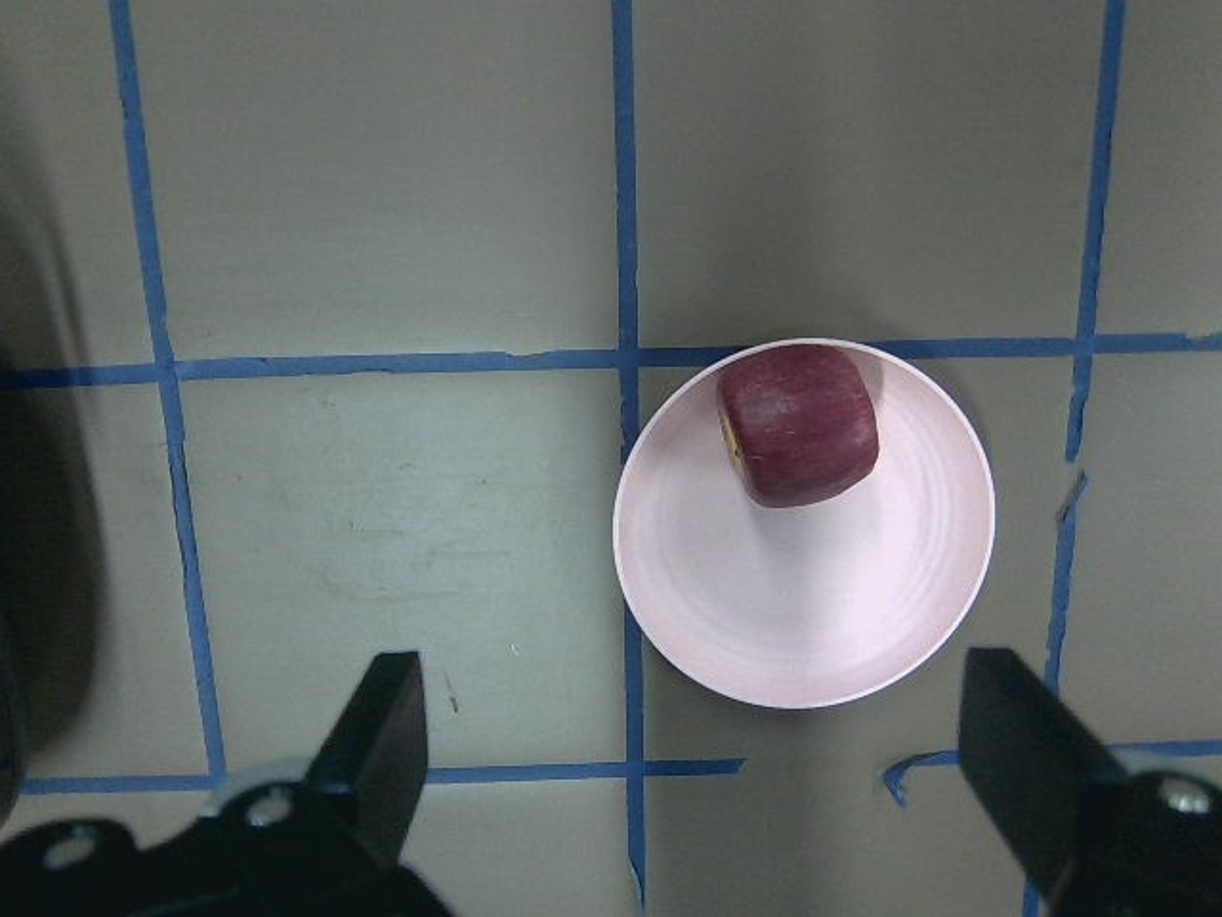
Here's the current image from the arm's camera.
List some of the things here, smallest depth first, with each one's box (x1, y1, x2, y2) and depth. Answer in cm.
1. red apple: [716, 344, 878, 508], 39.5 cm
2. pink plate: [613, 338, 995, 709], 49.4 cm

